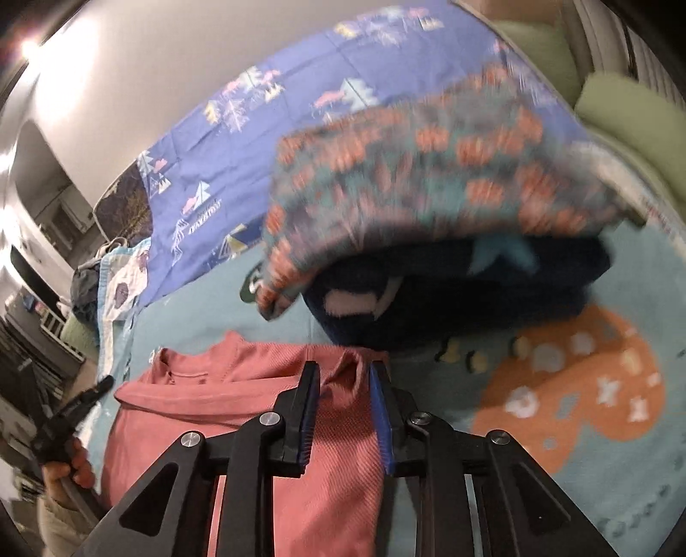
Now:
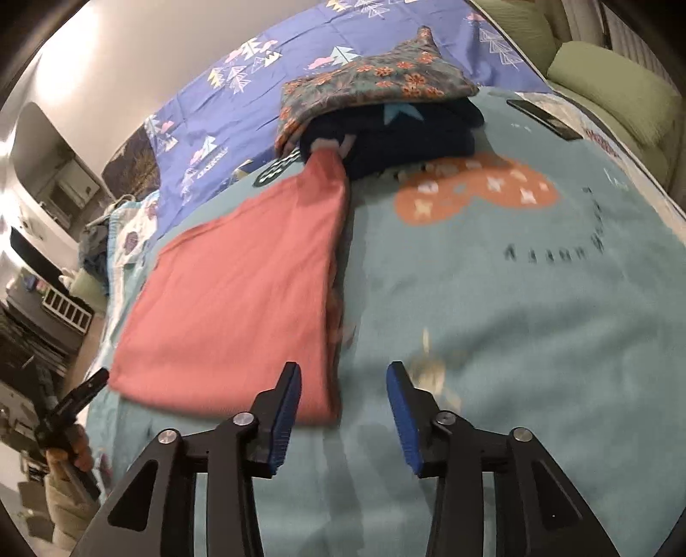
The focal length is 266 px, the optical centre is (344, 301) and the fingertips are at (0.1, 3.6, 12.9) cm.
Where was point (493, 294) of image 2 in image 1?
out of view
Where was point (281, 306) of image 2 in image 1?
out of view
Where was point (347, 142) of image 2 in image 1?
[389, 291]
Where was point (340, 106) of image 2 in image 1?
[391, 245]
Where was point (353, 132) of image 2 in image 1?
[400, 274]
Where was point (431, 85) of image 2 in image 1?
[563, 205]
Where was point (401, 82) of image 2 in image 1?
[511, 191]
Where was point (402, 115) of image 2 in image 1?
[501, 260]
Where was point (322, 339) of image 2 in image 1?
out of view
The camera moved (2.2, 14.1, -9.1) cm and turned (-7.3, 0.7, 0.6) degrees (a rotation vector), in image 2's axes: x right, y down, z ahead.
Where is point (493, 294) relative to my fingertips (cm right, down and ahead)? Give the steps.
Same point in image 1: out of view, so can't triangulate
Depth ≈ 13.9 cm
Right of the camera ≈ 8.8 cm
Down from the camera ≈ -0.4 cm
From the fingertips = (right, down, depth) - fingertips = (8.8, -0.4, 13.9) - (0.1, 3.6, 12.9) = (8.7, -4.0, 1.0) cm
If I closed now, would that point be between the fingertips? no
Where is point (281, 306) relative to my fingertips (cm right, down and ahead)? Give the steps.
Same point in image 1: out of view, so can't triangulate
Depth ≈ 19.3 cm
Right of the camera = (x - centre x) × depth / focal length = (281 - 344) × 19.3 / 266 = -4.6 cm
Down from the camera = (y - centre y) × depth / focal length = (306 - 301) × 19.3 / 266 = 0.4 cm
From the fingertips = (right, down, depth) - fingertips = (-4.6, 0.4, 19.3) - (0.1, 3.6, 12.9) = (-4.7, -3.2, 6.4) cm
If I closed now, would that point be between the fingertips? no
